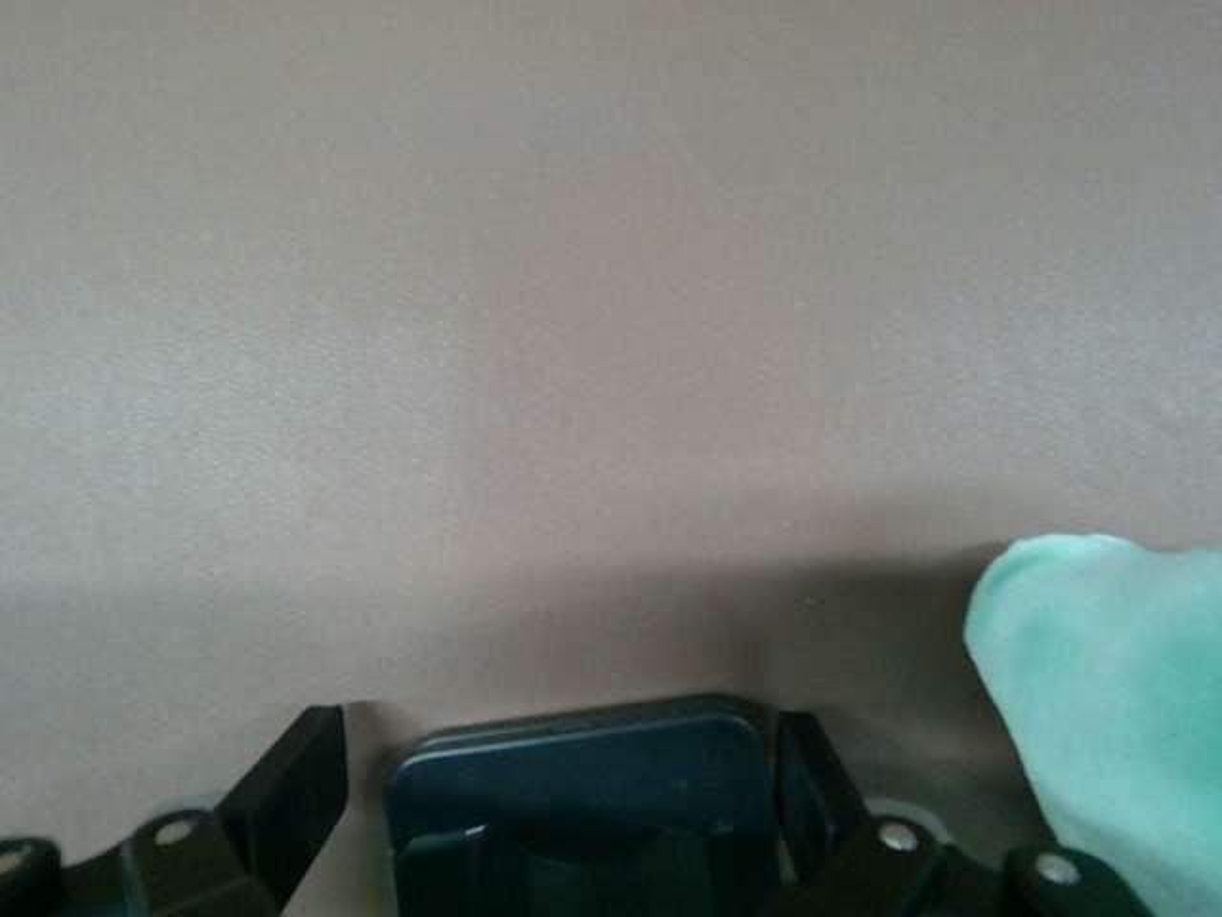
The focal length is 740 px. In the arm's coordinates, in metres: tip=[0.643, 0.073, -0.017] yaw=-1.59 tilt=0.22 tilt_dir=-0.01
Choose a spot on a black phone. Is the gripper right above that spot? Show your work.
Black phone: pixel (575, 784)
Going straight down, the gripper lands at: (567, 730)
Offset right in the picture ≈ 0.003 m
Offset up in the picture ≈ -0.005 m
Picture right, in the arm's axes = (cos(yaw), sin(yaw)) = (cos(-1.59), sin(-1.59)) = (-0.019, -1.000)
Picture up, in the arm's axes = (-sin(yaw), cos(yaw)) = (1.000, -0.019)
Move = offset right · picture right + offset up · picture up = 0.003 · (-0.019, -1.000) + (-0.005) · (1.000, -0.019) = (-0.005, -0.003) m
Goal = tip + move = (0.643, 0.073) + (-0.005, -0.003) = (0.638, 0.070) m
Distance to move = √((-0.005)² + (-0.003)²) = 0.006 m
Lined up (within 0.02 m)? 0.006 < 0.02, so yes
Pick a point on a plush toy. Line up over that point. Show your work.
Plush toy: pixel (1108, 690)
Going straight down, the gripper lands at: (567, 730)
Offset right in the picture ≈ 0.084 m
Offset up in the picture ≈ 0.019 m
Picture right, in the arm's axes = (cos(yaw), sin(yaw)) = (cos(-1.59), sin(-1.59)) = (-0.019, -1.000)
Picture up, in the arm's axes = (-sin(yaw), cos(yaw)) = (1.000, -0.019)
Move = offset right · picture right + offset up · picture up = 0.084 · (-0.019, -1.000) + 0.019 · (1.000, -0.019) = (0.017, -0.084) m
Goal = tip + move = (0.643, 0.073) + (0.017, -0.084) = (0.660, -0.011) m
Distance to move = √(0.017² + (-0.084)²) = 0.086 m
Lined up before moving (within 0.02 m)? 0.086 ≥ 0.02, so no
